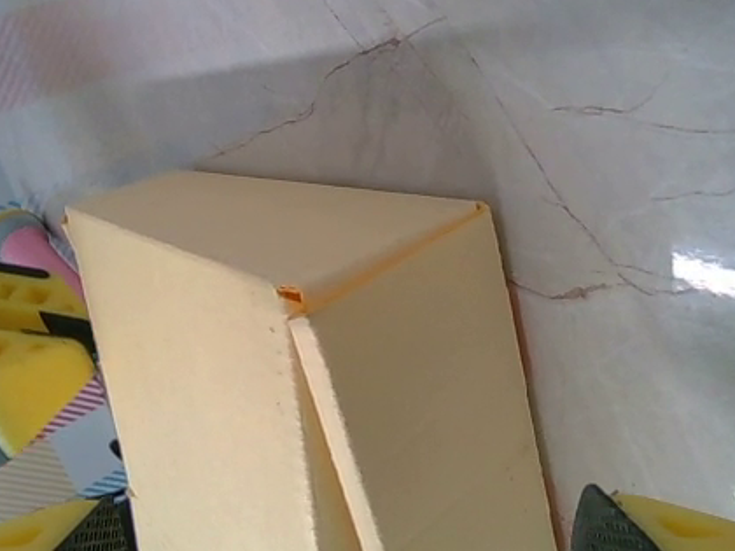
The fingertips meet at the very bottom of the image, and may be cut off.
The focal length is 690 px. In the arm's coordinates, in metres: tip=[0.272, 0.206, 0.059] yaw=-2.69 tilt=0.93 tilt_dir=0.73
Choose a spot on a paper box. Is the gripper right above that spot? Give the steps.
Paper box: at (398, 431)
Spot straight below the gripper: (588, 357)
Gap right in the picture ~ -0.012 m
Gap up in the picture ~ -0.005 m
Picture right, in the arm's axes = (cos(yaw), sin(yaw)) = (cos(-2.69), sin(-2.69)) = (-0.900, -0.436)
Picture up, in the arm's axes = (-sin(yaw), cos(yaw)) = (0.436, -0.900)
Move = gap right * picture right + gap up * picture up = -0.012 * (-0.900, -0.436) + (-0.005) * (0.436, -0.900) = (0.009, 0.010) m
Goal = tip + move = (0.272, 0.206) + (0.009, 0.010) = (0.281, 0.216) m
Distance to move = sqrt(0.009**2 + 0.010**2) = 0.013 m
Lined up (within 0.02 m)? 0.013 < 0.02, so yes
